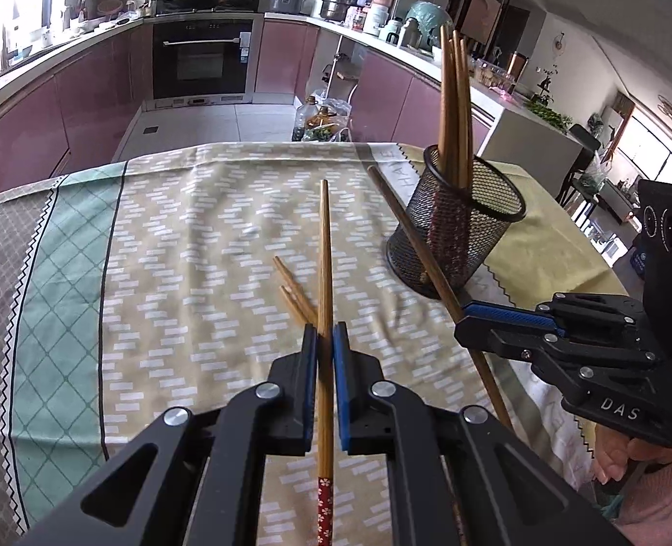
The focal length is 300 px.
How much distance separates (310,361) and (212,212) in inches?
7.64

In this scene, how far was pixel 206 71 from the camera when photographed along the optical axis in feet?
5.655

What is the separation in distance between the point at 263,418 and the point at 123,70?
2111 mm

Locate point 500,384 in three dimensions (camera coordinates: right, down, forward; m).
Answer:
(0.131, 0.090, 0.200)

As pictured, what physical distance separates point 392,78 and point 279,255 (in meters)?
1.098

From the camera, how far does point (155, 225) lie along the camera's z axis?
0.217 meters

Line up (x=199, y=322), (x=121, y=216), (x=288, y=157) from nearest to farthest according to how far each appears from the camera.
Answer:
(x=199, y=322) → (x=121, y=216) → (x=288, y=157)

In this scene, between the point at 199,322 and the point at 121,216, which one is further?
the point at 121,216

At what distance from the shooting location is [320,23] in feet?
4.664

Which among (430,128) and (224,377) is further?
(430,128)

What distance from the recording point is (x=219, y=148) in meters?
0.287

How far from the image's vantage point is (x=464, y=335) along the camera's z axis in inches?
5.54

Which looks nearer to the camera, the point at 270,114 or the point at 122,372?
the point at 122,372

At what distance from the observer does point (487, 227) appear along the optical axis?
18.0 cm

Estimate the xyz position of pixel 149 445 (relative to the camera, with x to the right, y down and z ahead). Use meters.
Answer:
(-0.045, 0.044, 0.054)

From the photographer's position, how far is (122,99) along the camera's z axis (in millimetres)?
1251

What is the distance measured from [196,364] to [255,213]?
142 mm

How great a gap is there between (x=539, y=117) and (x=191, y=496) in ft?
3.987

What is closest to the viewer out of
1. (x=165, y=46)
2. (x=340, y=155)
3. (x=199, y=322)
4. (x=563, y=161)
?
(x=199, y=322)

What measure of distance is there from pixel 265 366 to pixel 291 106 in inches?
97.64

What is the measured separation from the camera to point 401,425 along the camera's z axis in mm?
67

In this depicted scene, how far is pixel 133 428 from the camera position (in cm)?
12.3

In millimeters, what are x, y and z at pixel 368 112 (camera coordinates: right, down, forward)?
(156, -722, 1210)
